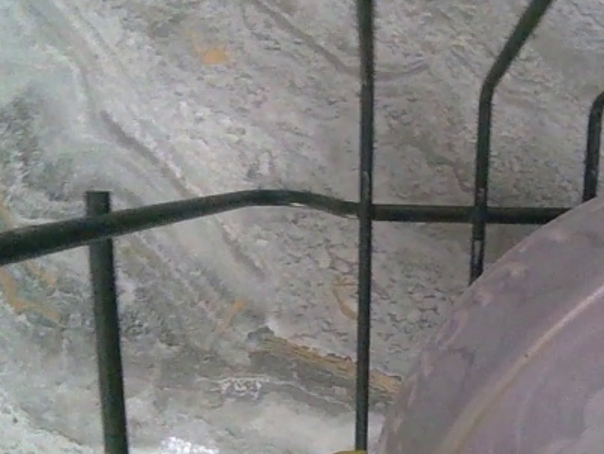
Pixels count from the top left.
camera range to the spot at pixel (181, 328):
16.9 centimetres
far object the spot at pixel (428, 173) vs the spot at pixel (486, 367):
the spot at pixel (428, 173)
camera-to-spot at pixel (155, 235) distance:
16.6 centimetres
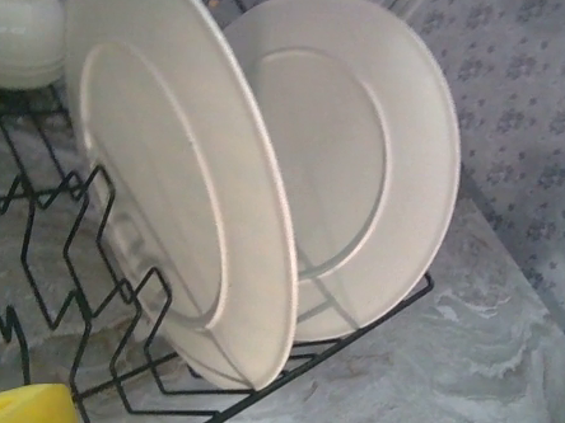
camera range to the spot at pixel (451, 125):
29.5 centimetres
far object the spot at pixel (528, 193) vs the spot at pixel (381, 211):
the spot at pixel (528, 193)
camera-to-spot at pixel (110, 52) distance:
26.2 centimetres
